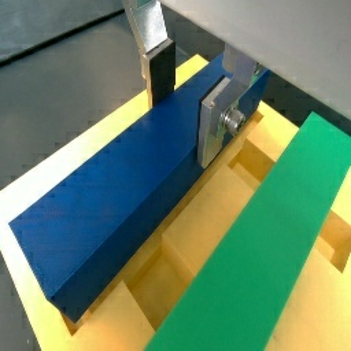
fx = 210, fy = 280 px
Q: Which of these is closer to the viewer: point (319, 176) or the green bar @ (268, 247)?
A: green bar @ (268, 247)
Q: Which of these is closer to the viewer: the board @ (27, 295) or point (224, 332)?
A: point (224, 332)
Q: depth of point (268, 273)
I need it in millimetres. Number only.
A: 106
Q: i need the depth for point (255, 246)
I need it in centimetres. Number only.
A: 11
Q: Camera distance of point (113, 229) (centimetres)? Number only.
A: 10
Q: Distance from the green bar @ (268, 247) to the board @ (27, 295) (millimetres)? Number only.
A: 135
